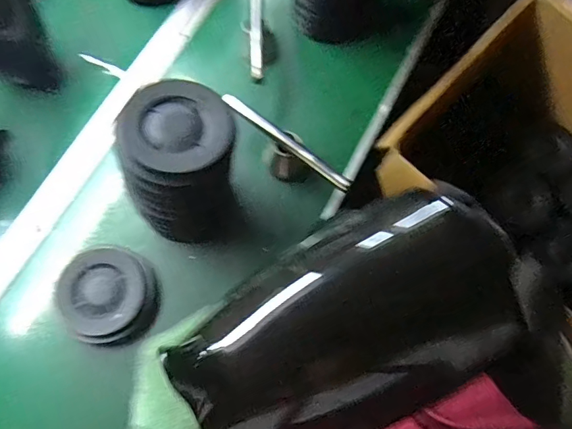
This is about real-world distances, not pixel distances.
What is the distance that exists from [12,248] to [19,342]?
12.6cm

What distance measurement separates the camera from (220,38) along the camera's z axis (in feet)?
2.429

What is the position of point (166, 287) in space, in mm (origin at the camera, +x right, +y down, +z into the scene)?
(-157, 97, 602)

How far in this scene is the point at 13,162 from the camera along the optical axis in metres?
0.681

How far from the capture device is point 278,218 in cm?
63.6

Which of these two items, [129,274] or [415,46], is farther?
[415,46]

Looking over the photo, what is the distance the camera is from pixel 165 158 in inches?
17.49

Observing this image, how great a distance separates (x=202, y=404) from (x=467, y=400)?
0.386 meters

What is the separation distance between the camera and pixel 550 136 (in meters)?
0.839

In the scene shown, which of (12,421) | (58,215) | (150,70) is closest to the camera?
(12,421)

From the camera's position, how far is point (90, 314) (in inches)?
22.42

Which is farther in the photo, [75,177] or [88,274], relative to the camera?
[75,177]

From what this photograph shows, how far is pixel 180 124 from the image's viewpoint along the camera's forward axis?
462 millimetres

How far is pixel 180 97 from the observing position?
0.474 m

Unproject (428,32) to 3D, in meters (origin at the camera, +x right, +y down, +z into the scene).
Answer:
(0.236, -0.302, 0.755)

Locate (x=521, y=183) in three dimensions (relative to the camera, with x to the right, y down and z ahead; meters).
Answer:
(0.454, -0.060, 0.878)

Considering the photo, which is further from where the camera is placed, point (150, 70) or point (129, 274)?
point (150, 70)

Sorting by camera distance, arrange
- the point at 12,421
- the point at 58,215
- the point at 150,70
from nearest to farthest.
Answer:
the point at 12,421, the point at 58,215, the point at 150,70

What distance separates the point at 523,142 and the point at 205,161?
26.49 inches

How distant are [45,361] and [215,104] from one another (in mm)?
403

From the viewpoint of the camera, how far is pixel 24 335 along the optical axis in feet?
1.950

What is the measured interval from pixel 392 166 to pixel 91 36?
22.01 inches

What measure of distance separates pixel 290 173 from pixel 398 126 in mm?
177
